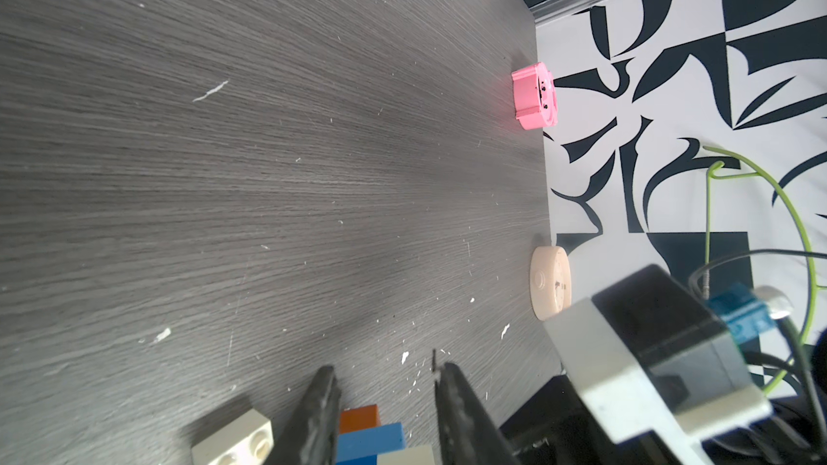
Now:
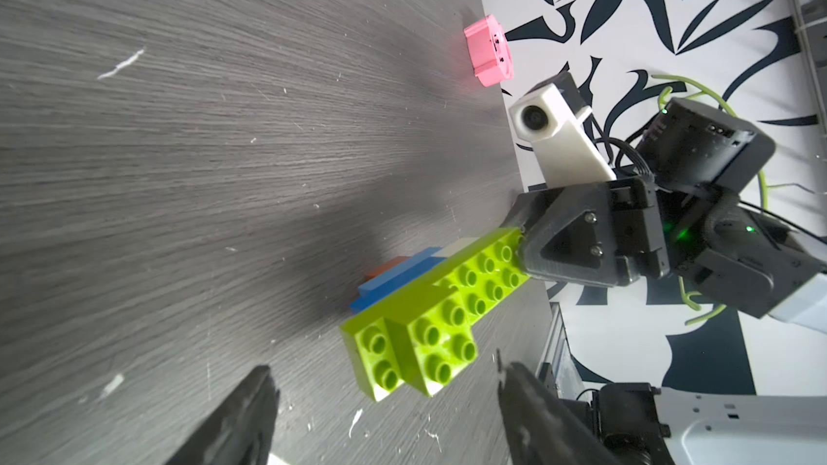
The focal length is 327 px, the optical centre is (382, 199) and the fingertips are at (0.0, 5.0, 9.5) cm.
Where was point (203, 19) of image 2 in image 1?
[276, 58]
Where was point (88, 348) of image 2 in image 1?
[151, 303]
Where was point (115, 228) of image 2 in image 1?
[184, 216]
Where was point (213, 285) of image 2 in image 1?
[246, 274]
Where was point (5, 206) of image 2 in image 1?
[118, 189]
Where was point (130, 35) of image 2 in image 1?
[220, 69]
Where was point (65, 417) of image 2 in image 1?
[128, 350]
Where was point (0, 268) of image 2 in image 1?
[107, 233]
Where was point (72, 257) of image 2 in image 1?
[153, 233]
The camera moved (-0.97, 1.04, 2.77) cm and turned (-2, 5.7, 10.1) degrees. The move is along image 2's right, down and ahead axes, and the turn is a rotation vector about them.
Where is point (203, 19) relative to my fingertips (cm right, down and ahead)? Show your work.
Same point in image 1: (276, 58)
Lens distortion: small
Corrected for the turn = (276, 58) rotated by (2, -5.7, -10.1) degrees = (211, 63)
Parallax in y = 63 − 19 = 44 px
Pixels from centre = 63 − 199 = -136 px
Depth = (focal length × move down − pixels from centre × move ahead) ÷ parallax = (327 × 1.04 − (-136) × 2.77) ÷ 44 = (340.08 − (-376.72)) ÷ 44 = 716.8 ÷ 44 = 16.3 cm
Right of the camera ≈ -9.0 cm
Down from the camera ≈ -8.4 cm
Offset = (right, down, depth) − fingertips = (-9.0, -8.4, 16.3) − (0.0, 5.0, 9.5) = (-9.0, -13.4, 6.8) cm
If I closed now, would that point be between the fingertips? no
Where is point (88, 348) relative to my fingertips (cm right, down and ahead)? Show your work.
Same point in image 1: (151, 303)
Lens distortion: small
Corrected for the turn = (151, 303) rotated by (2, -5.7, -10.1) degrees = (125, 342)
Parallax in x = 125 − 88 = 37 px
Pixels from centre = 125 − 382 = -257 px
Depth = (focal length × move right − pixels from centre × move ahead) ÷ parallax = (327 × (-0.97) − (-257) × 2.77) ÷ 37 = (-317.19 − (-711.89)) ÷ 37 = 394.7 ÷ 37 = 10.7 cm
Right of the camera ≈ -9.7 cm
Down from the camera ≈ 4.6 cm
Offset = (right, down, depth) − fingertips = (-9.7, 4.6, 10.7) − (0.0, 5.0, 9.5) = (-9.7, -0.4, 1.2) cm
If I closed now, would that point be between the fingertips? no
